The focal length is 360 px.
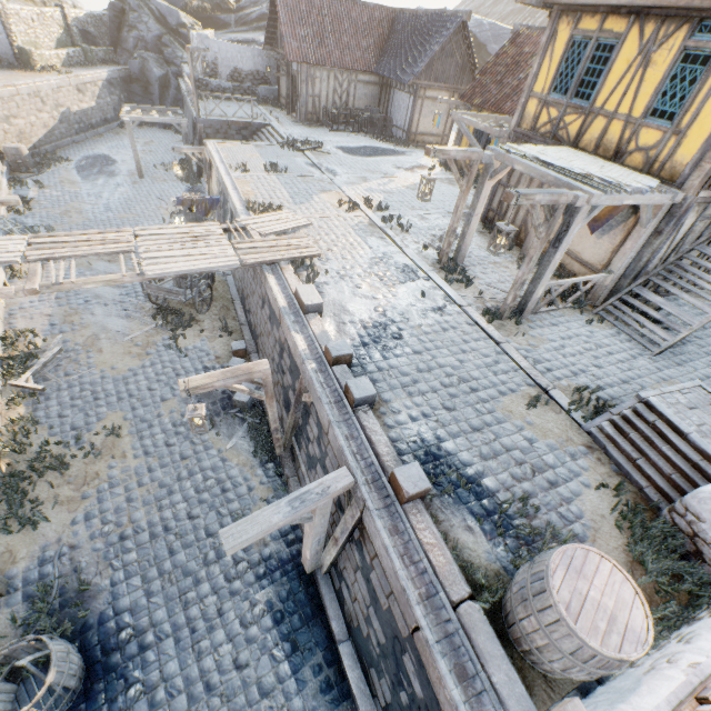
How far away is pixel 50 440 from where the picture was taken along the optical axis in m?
8.32

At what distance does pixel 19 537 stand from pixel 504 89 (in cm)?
2131

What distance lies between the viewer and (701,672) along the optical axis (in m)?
3.11

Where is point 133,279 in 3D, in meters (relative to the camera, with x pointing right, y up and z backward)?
(-4.81, 1.65, -7.71)

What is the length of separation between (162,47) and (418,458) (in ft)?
126

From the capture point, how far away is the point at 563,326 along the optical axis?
8.83 meters

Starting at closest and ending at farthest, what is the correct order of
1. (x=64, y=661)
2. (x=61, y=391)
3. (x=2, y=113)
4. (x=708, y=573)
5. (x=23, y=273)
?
(x=708, y=573)
(x=64, y=661)
(x=61, y=391)
(x=23, y=273)
(x=2, y=113)

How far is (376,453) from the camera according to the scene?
525cm

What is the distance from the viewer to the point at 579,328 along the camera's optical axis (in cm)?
885

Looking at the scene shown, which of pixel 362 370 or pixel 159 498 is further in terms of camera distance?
pixel 159 498

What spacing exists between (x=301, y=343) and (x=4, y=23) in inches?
1250

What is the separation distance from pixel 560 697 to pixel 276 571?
501 centimetres

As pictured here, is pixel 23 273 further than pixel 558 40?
Yes

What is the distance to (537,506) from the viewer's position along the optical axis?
502 centimetres

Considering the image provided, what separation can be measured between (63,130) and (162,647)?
29892mm

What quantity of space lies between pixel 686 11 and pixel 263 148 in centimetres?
1507

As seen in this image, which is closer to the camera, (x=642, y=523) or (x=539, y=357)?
(x=642, y=523)

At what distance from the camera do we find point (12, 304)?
11.5 m

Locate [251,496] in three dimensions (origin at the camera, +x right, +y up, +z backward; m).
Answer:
(-2.34, -3.16, -8.00)

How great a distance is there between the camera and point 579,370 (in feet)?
25.0

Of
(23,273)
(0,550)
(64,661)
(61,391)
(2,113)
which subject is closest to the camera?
(64,661)

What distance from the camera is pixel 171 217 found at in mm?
17375

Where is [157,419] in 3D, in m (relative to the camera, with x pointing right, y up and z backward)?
(-5.09, -1.64, -9.12)
